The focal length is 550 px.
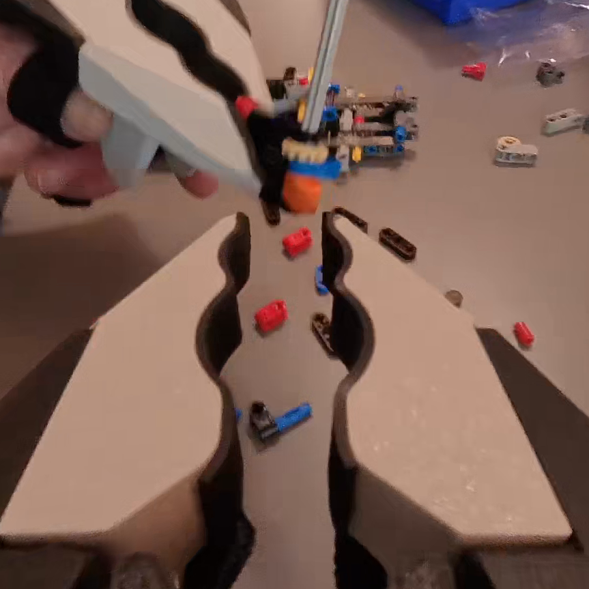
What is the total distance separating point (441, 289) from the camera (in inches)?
10.40

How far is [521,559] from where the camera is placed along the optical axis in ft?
0.206

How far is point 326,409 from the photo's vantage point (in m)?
0.231

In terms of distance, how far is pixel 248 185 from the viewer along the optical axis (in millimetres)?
156

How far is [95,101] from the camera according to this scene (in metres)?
0.176

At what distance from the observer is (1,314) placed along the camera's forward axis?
0.278 m

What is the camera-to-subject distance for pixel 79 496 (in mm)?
67

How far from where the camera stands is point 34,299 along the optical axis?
11.09 inches
